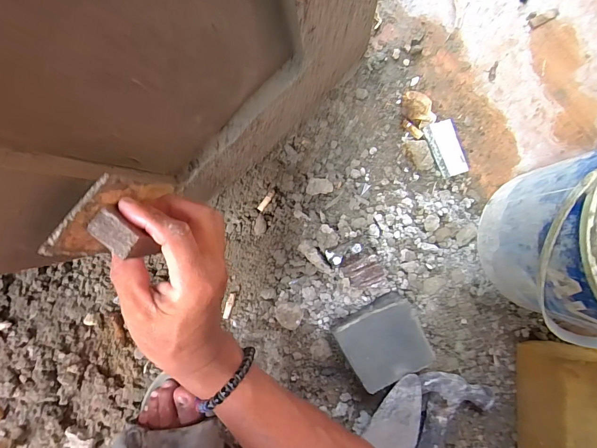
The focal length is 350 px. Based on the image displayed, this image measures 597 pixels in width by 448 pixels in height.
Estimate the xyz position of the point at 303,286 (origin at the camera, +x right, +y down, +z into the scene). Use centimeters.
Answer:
(0.6, 7.3, 40.6)

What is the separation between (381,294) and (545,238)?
171 millimetres

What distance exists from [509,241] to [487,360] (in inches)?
5.95

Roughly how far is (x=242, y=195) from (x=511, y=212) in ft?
1.014

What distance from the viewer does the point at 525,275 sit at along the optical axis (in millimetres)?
340

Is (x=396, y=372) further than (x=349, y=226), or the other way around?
(x=349, y=226)

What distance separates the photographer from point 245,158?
0.411m

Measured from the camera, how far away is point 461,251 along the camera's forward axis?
0.420 metres

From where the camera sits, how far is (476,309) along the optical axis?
41.1 centimetres

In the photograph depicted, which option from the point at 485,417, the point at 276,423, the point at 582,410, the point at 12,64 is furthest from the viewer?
the point at 485,417

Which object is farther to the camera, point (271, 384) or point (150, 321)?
point (271, 384)

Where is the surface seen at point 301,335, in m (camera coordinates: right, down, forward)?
(0.004, 0.128, 0.402)

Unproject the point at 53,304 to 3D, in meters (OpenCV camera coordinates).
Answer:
(-0.298, 0.098, 0.425)

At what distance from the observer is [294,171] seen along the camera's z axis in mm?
446

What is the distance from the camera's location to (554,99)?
0.425m

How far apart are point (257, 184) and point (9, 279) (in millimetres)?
323

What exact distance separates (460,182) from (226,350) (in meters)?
0.337

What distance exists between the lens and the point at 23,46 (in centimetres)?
14.3

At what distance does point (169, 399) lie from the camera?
364 mm

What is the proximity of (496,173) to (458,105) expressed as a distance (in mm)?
97

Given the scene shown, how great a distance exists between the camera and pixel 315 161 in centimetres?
45.0

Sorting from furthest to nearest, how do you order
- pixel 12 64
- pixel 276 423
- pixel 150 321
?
pixel 276 423 > pixel 150 321 > pixel 12 64

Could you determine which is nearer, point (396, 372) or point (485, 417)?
point (396, 372)
